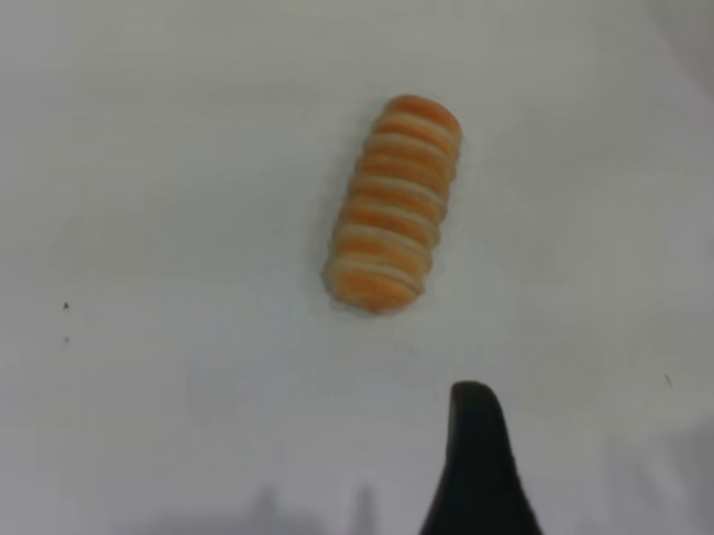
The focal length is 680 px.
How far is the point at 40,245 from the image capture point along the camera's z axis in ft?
1.359

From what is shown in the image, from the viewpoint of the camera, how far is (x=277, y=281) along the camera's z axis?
427 millimetres

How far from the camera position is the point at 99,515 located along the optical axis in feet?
1.213

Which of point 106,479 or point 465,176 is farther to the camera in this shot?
point 465,176

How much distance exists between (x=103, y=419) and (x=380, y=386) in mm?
159

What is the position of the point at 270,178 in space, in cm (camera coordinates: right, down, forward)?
(-6.2, -6.4, 45.0)

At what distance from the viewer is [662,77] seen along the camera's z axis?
1.707ft

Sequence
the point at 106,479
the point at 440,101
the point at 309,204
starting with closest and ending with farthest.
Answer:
the point at 106,479 → the point at 309,204 → the point at 440,101

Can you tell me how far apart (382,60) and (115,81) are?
0.600 feet

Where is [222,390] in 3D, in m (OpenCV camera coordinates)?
(-0.083, 0.067, 0.400)

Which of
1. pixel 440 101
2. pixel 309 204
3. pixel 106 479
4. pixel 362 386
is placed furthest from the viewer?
pixel 440 101

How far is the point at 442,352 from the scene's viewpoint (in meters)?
0.426

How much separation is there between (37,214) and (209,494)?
0.199 m

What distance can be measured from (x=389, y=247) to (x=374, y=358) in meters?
0.070

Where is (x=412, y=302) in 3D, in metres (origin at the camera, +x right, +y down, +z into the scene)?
(0.030, 0.017, 0.434)

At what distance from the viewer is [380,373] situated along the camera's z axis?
1.365 ft

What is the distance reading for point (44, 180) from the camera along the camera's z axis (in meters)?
0.428

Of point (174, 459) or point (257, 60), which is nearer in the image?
point (174, 459)

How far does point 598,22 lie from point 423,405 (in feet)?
1.085

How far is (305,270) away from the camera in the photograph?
43.2 centimetres

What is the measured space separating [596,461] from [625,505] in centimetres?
2.9

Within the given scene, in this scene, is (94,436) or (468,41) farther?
(468,41)

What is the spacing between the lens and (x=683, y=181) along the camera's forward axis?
0.492 meters
